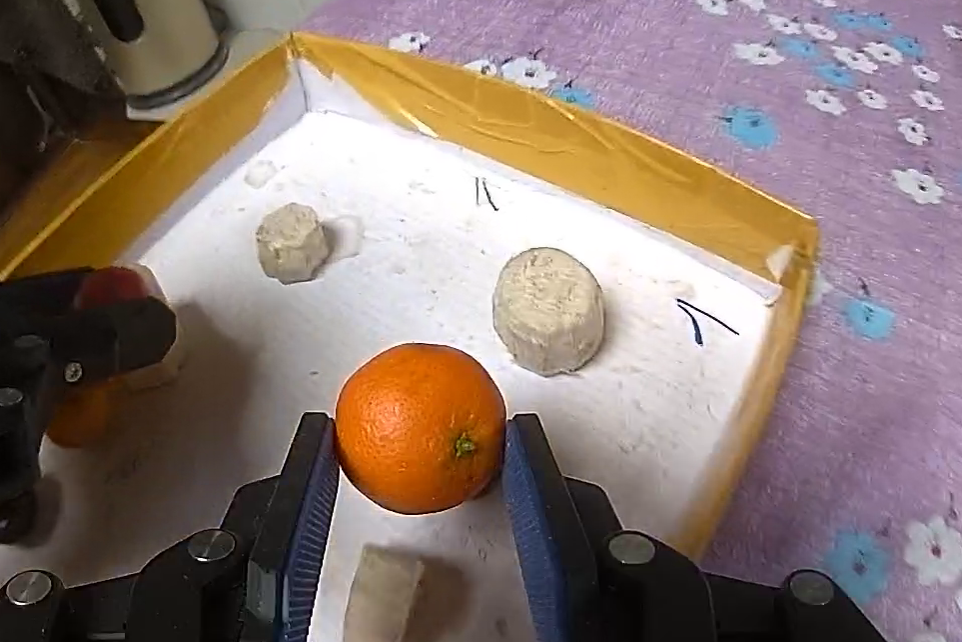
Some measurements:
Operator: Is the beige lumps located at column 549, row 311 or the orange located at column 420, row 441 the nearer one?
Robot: the orange
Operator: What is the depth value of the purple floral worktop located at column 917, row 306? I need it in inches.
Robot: ~6.6 inches
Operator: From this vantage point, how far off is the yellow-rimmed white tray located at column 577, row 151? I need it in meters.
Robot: ~0.206 meters
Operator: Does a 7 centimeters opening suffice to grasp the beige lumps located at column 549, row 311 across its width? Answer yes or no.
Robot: yes
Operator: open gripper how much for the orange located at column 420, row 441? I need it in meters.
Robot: ~0.032 meters
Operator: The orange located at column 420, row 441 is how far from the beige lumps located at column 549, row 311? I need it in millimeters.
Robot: ~74 millimeters
